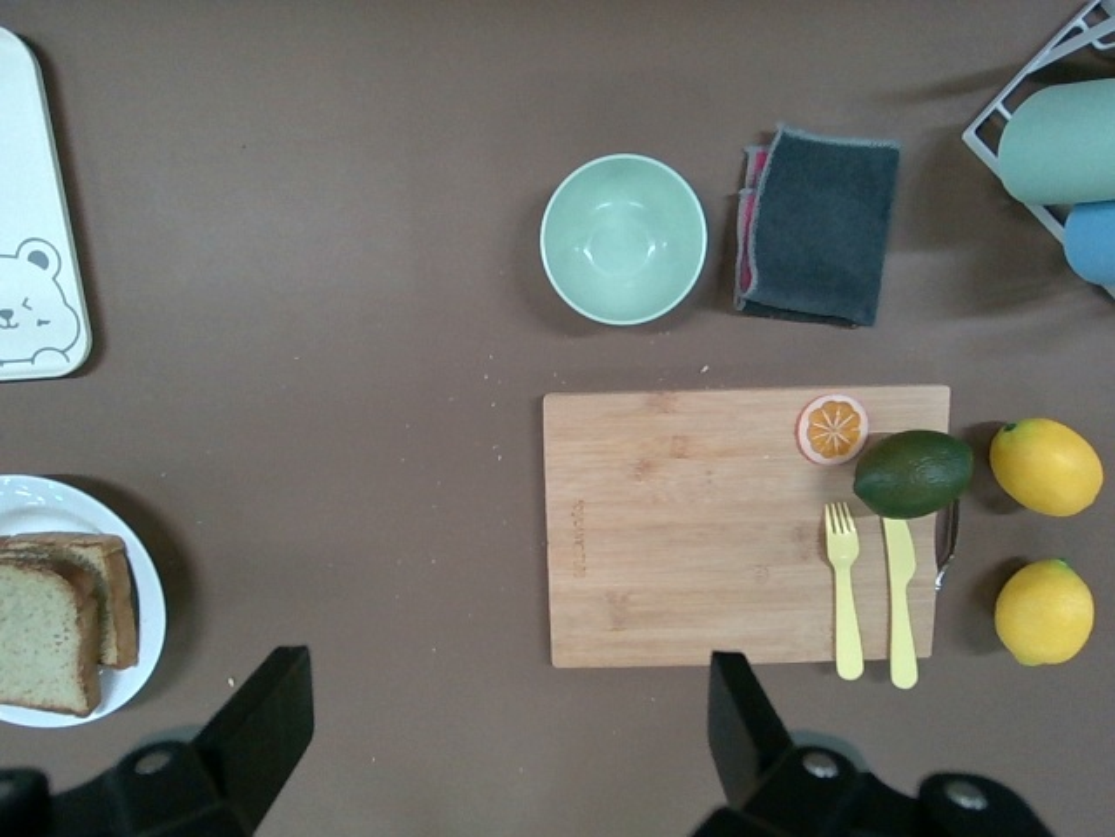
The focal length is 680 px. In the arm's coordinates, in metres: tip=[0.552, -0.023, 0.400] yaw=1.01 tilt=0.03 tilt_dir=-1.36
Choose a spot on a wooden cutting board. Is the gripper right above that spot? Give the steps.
Wooden cutting board: at (687, 497)
Spot straight below the gripper: (555, 427)
Error right in the image ≈ 0.108 m
Error up in the image ≈ -0.060 m
Image right, in the arm's axes = (cos(yaw), sin(yaw)) = (cos(1.01), sin(1.01)) = (0.532, 0.847)
Image up, in the arm's axes = (-sin(yaw), cos(yaw)) = (-0.847, 0.532)
Move = error right × image right + error up × image up = 0.108 × (0.532, 0.847) + (-0.060) × (-0.847, 0.532) = (0.108, 0.060) m
Goal = tip + move = (0.552, -0.023) + (0.108, 0.060) = (0.660, 0.037) m
Distance to move = √(0.108² + 0.060²) = 0.124 m
Lined up (within 0.02 m)? 0.124 ≥ 0.02, so no
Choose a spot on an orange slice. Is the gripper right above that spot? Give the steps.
Orange slice: at (833, 419)
Spot straight below the gripper: (555, 427)
Error right in the image ≈ 0.224 m
Error up in the image ≈ 0.005 m
Image right, in the arm's axes = (cos(yaw), sin(yaw)) = (cos(1.01), sin(1.01)) = (0.532, 0.847)
Image up, in the arm's axes = (-sin(yaw), cos(yaw)) = (-0.847, 0.532)
Move = error right × image right + error up × image up = 0.224 × (0.532, 0.847) + 0.005 × (-0.847, 0.532) = (0.115, 0.192) m
Goal = tip + move = (0.552, -0.023) + (0.115, 0.192) = (0.667, 0.169) m
Distance to move = √(0.115² + 0.192²) = 0.224 m
Lined up (within 0.02 m)? 0.224 ≥ 0.02, so no
